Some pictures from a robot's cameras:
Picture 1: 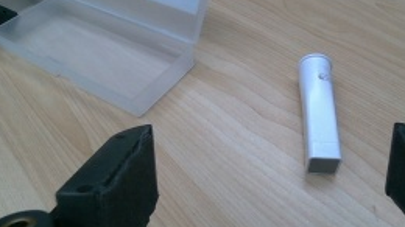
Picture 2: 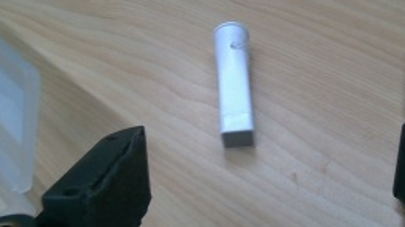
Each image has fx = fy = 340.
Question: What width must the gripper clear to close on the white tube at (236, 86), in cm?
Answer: 1.9

